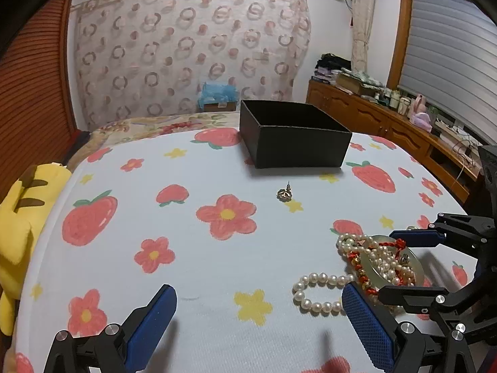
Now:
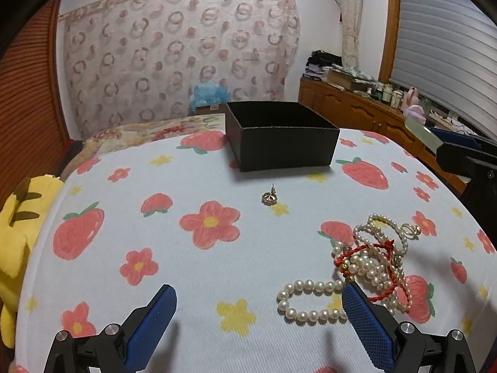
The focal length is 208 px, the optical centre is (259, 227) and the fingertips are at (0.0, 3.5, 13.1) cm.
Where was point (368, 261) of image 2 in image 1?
[377, 258]
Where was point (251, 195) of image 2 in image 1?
[267, 191]
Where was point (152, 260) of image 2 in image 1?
[168, 249]
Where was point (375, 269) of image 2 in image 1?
[384, 266]
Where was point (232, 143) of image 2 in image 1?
[247, 140]
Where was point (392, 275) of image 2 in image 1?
[399, 273]
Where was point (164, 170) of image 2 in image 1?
[179, 163]
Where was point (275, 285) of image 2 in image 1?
[291, 277]
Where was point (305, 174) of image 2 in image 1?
[317, 174]
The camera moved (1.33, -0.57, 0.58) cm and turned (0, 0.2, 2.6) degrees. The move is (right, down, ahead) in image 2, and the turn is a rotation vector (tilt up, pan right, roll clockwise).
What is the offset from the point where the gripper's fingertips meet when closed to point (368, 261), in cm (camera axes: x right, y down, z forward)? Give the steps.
Match in image 1: (377, 258)
Lens distortion: too large to triangulate
Depth ≈ 14.9 cm
Right of the camera ≈ 8.7 cm
Down from the camera ≈ 2.7 cm
From the fingertips = (right, down, depth) − fingertips = (8.7, 2.7, 14.9) − (0.0, 3.5, 13.1) = (8.7, -0.8, 1.8) cm
Between the fingers? no
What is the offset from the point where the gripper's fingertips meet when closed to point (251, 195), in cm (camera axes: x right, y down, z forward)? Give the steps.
Match in image 1: (267, 191)
Lens distortion: too large to triangulate
Depth ≈ 21.4 cm
Right of the camera = (x − centre x) × depth ÷ focal length = (251 − 259) × 21.4 ÷ 208 = -0.8 cm
Down from the camera = (y − centre y) × depth ÷ focal length = (195 − 227) × 21.4 ÷ 208 = -3.3 cm
From the fingertips = (right, down, depth) − fingertips = (-0.8, -3.3, 21.4) − (0.0, 3.5, 13.1) = (-0.8, -6.8, 8.3) cm
Between the fingers? no
